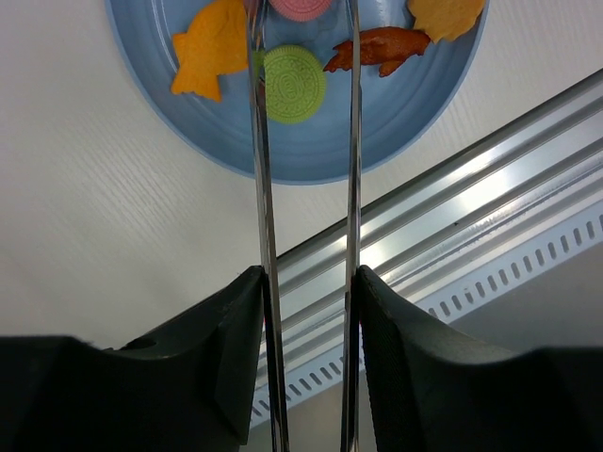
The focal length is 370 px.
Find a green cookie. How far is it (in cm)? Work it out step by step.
Pixel: (294, 83)
Edges: (283, 45), (303, 120)
Size in the image = √((303 - 283)² + (120 - 45)²) = 78 px
True size ≈ 4.4 cm
Depth = focal length · true size / size in the image = 370 · 4.4 / 78 = 20.9 cm
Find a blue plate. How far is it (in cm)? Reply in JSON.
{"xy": [311, 155], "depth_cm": 24.0}
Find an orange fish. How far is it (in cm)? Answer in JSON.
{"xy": [212, 50], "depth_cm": 19.9}
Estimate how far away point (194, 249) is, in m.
0.271
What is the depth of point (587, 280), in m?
0.323
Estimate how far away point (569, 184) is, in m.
0.280
